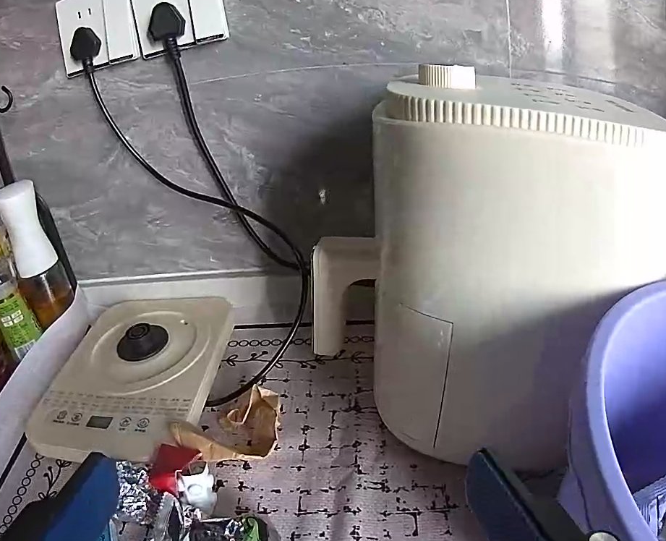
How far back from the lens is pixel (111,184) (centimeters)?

Depth: 44.1 centimeters.

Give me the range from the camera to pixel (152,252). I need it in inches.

About 19.0 inches.

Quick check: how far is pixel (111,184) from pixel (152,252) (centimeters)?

My estimate is 9.3 centimeters.

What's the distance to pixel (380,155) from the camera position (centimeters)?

Depth: 24.6 centimeters.

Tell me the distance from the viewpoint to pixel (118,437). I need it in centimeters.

Somewhere near 31.2 centimeters.

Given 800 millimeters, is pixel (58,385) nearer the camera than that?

Yes.

